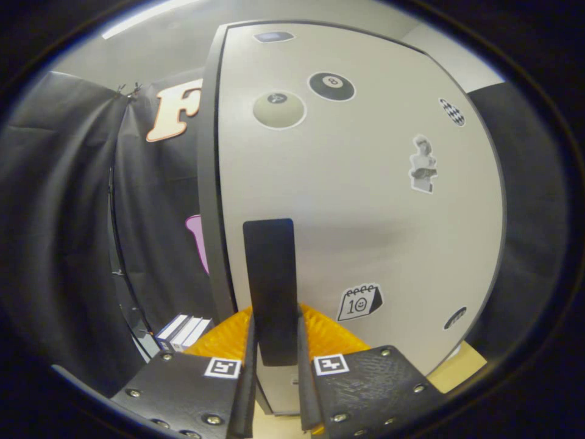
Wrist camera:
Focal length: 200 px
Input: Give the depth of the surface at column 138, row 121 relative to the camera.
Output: 55.0 cm
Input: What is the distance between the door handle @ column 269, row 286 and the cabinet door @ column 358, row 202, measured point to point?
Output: 9.7 cm
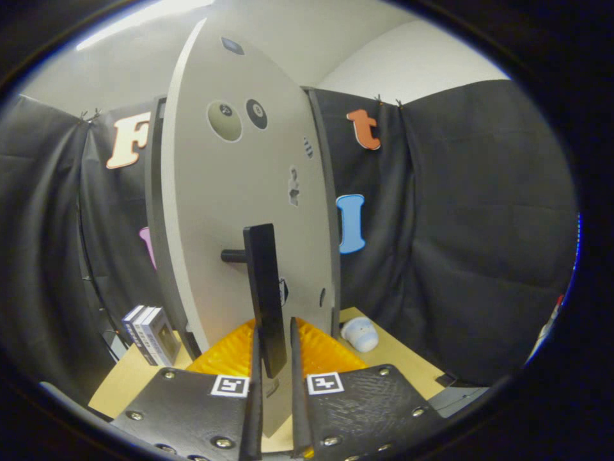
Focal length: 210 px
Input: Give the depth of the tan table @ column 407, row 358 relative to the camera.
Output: 57.3 cm
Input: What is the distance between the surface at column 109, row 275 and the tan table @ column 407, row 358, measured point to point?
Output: 128.9 cm
